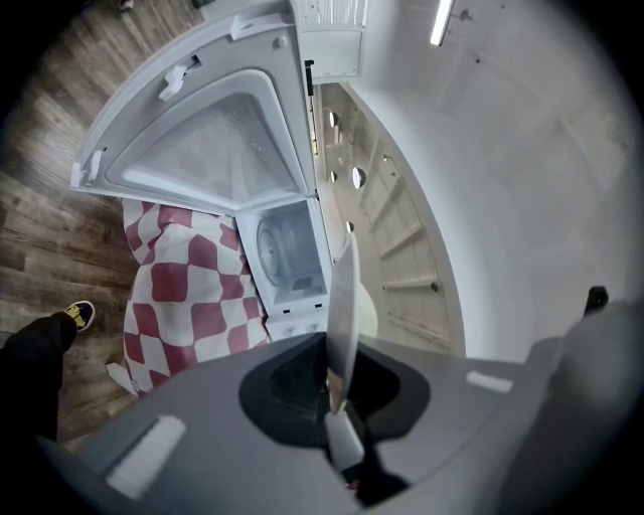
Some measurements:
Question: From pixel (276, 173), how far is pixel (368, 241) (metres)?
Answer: Approximately 5.754 m.

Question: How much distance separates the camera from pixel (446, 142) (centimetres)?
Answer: Approximately 154.9 cm.

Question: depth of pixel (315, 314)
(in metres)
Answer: Approximately 0.451 m.

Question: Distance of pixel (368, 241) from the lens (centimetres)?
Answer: Approximately 569.3 cm.

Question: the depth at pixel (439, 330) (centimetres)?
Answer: Approximately 295.6 cm.

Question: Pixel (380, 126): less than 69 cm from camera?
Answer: No.

